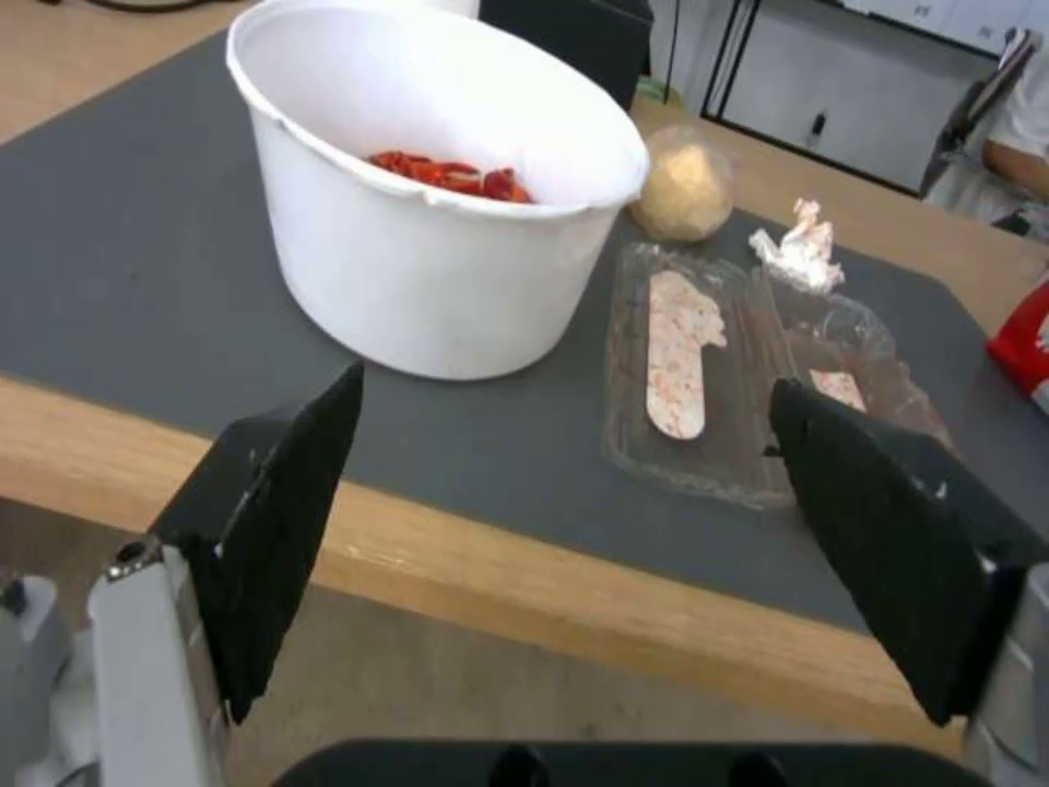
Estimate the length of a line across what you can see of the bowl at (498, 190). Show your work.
Actual size ≈ 18.6 cm
Opposite edges: (264, 190), (639, 190)
Apparent size = 639 - 264 = 375 px
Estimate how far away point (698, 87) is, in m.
2.969
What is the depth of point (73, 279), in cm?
26.9
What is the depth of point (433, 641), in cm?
102.4
